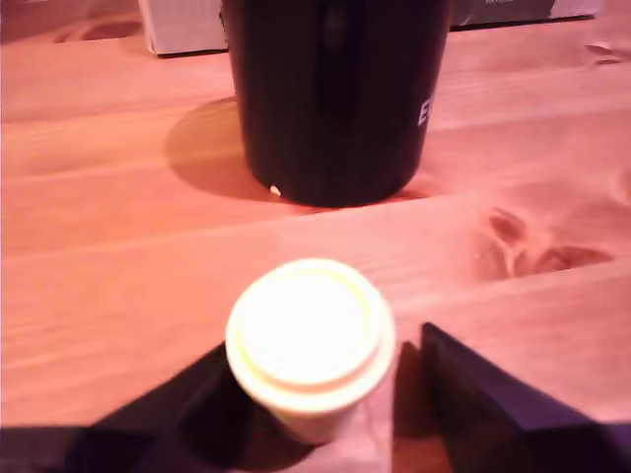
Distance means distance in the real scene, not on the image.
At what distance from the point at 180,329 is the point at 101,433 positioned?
0.265 feet

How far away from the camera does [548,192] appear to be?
0.612 ft

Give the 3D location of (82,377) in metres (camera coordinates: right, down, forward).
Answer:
(-0.067, 0.041, 0.130)

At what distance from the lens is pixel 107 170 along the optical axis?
0.645 feet

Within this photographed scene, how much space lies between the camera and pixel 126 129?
21.9cm

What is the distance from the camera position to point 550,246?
166mm

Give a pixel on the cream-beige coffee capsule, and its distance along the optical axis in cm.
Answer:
[309, 339], 8.8 cm

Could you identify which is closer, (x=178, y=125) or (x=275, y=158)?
(x=275, y=158)

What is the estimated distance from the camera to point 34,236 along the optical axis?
0.554 feet

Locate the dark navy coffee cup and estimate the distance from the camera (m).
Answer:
[335, 100], 0.146 m

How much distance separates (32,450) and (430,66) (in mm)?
148

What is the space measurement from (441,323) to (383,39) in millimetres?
89

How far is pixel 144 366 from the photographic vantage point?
0.13 m

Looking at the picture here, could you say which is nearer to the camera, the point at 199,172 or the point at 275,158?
the point at 275,158

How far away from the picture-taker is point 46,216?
6.97 inches

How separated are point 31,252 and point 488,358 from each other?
16.0 centimetres

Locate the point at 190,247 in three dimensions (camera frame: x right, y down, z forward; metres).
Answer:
(-0.046, 0.004, 0.166)

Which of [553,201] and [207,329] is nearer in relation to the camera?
[207,329]

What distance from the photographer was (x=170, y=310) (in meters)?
0.15
